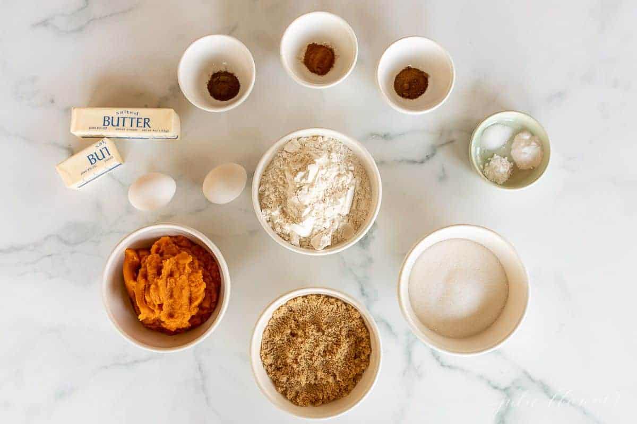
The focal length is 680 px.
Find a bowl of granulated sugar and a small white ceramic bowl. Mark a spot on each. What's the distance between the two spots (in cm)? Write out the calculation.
Bowl of granulated sugar: pixel (463, 290), depth ≈ 74.1 cm
Small white ceramic bowl: pixel (331, 405), depth ≈ 71.4 cm
Gap in the image plane ≈ 18.5 cm
Depth gap = 74.1 - 71.4 = 2.7 cm
Straight-line distance = sqrt(gap in the image plane^2 + depth gap^2) = sqrt(18.5^2 + 2.7^2) = 18.7 cm
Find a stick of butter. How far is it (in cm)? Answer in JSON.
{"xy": [124, 123], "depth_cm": 75.4}
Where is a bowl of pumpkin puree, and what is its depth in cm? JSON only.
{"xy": [165, 286], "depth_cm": 68.4}
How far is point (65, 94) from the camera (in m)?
0.795
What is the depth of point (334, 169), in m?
0.718
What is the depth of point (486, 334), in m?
0.735
